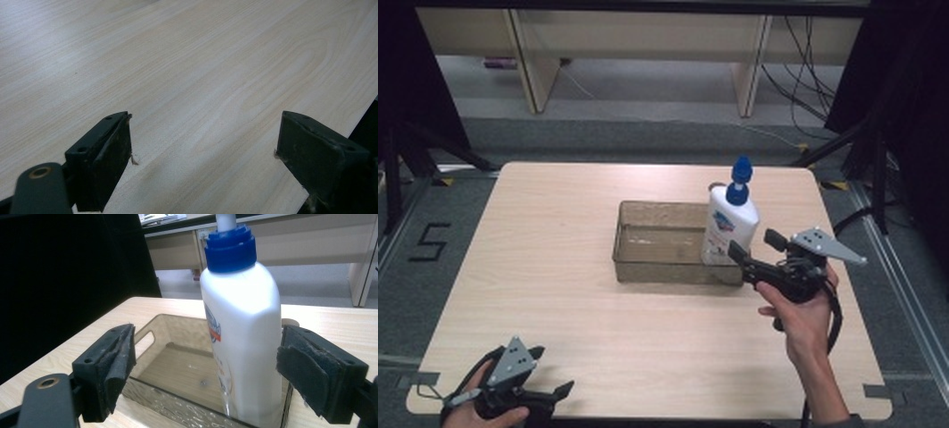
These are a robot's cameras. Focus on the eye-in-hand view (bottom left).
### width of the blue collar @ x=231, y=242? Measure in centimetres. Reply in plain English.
Roughly 3.4 centimeters.

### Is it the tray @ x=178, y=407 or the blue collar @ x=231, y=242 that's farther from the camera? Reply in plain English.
I'd go with the tray.

